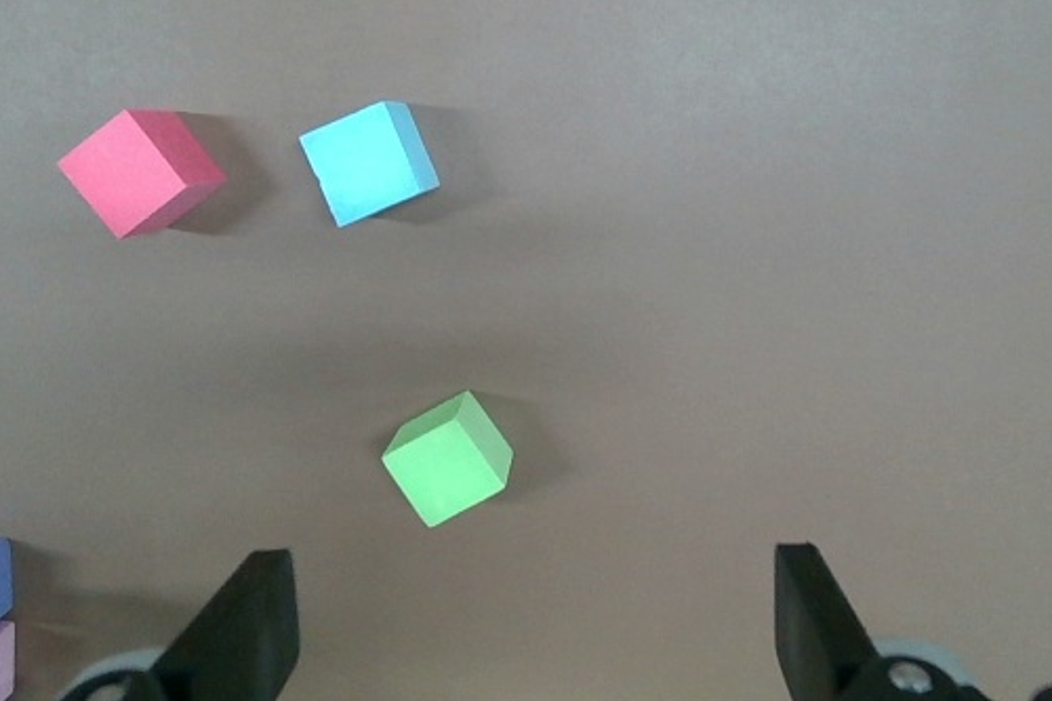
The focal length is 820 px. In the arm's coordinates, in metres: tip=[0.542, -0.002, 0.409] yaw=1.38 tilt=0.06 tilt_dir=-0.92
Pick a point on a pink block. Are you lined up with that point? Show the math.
Pink block: pixel (139, 171)
Where the gripper would land: (595, 250)
Gap right in the picture: about -0.282 m
Gap up in the picture: about 0.061 m
Picture right, in the arm's axes = (cos(yaw), sin(yaw)) = (cos(1.38), sin(1.38)) = (0.190, 0.982)
Picture up, in the arm's axes = (-sin(yaw), cos(yaw)) = (-0.982, 0.190)
Move = gap right * picture right + gap up * picture up = -0.282 * (0.190, 0.982) + 0.061 * (-0.982, 0.190) = (-0.113, -0.265) m
Target = tip + move = (0.542, -0.002) + (-0.113, -0.265) = (0.429, -0.267) m
Length of the move = sqrt((-0.113)^2 + (-0.265)^2) = 0.288 m
Lined up (within 0.02 m)? 0.288 >= 0.02, so no
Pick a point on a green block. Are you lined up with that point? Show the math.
Green block: pixel (449, 457)
Where the gripper would land: (595, 250)
Gap right in the picture: about -0.095 m
Gap up in the picture: about -0.127 m
Picture right, in the arm's axes = (cos(yaw), sin(yaw)) = (cos(1.38), sin(1.38)) = (0.190, 0.982)
Picture up, in the arm's axes = (-sin(yaw), cos(yaw)) = (-0.982, 0.190)
Move = gap right * picture right + gap up * picture up = -0.095 * (0.190, 0.982) + (-0.127) * (-0.982, 0.190) = (0.107, -0.117) m
Target = tip + move = (0.542, -0.002) + (0.107, -0.117) = (0.649, -0.119) m
Length of the move = sqrt(0.107^2 + (-0.117)^2) = 0.159 m
Lined up (within 0.02 m)? 0.159 >= 0.02, so no
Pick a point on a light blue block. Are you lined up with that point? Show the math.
Light blue block: pixel (369, 161)
Where the gripper would land: (595, 250)
Gap right in the picture: about -0.137 m
Gap up in the picture: about 0.065 m
Picture right, in the arm's axes = (cos(yaw), sin(yaw)) = (cos(1.38), sin(1.38)) = (0.190, 0.982)
Picture up, in the arm's axes = (-sin(yaw), cos(yaw)) = (-0.982, 0.190)
Move = gap right * picture right + gap up * picture up = -0.137 * (0.190, 0.982) + 0.065 * (-0.982, 0.190) = (-0.090, -0.122) m
Target = tip + move = (0.542, -0.002) + (-0.090, -0.122) = (0.452, -0.124) m
Length of the move = sqrt((-0.090)^2 + (-0.122)^2) = 0.152 m
Lined up (within 0.02 m)? 0.152 >= 0.02, so no
